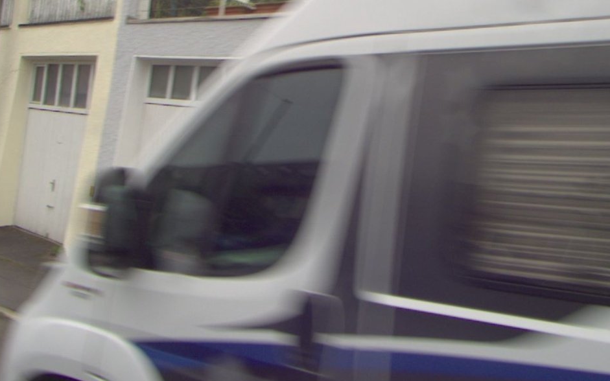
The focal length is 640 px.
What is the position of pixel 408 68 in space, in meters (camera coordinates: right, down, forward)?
(0.29, -0.33, 1.81)

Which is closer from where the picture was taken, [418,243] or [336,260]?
[418,243]

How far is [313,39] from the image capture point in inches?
80.6

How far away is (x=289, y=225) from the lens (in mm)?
2095

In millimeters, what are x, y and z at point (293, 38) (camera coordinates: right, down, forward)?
(-36, -475, 2100)

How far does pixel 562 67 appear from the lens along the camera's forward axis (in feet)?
5.16

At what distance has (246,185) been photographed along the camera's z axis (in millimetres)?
2936

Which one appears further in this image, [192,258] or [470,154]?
[192,258]

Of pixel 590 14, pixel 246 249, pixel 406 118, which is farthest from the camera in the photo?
pixel 246 249

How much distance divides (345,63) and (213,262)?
0.80m

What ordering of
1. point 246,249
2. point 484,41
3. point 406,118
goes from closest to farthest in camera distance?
point 484,41
point 406,118
point 246,249

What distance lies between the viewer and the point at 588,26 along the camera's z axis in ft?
4.91

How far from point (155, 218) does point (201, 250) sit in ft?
0.84

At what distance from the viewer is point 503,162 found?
5.83ft

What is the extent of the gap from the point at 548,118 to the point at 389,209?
48 cm

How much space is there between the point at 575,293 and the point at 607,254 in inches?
4.8

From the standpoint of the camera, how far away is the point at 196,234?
233cm

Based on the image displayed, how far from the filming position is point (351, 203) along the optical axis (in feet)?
6.04

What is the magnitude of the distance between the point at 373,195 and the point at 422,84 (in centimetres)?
33

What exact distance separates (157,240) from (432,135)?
1.10 m

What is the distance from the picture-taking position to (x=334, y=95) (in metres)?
2.06

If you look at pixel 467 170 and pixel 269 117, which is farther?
pixel 269 117

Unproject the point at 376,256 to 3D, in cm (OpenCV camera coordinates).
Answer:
(20, 18, 176)
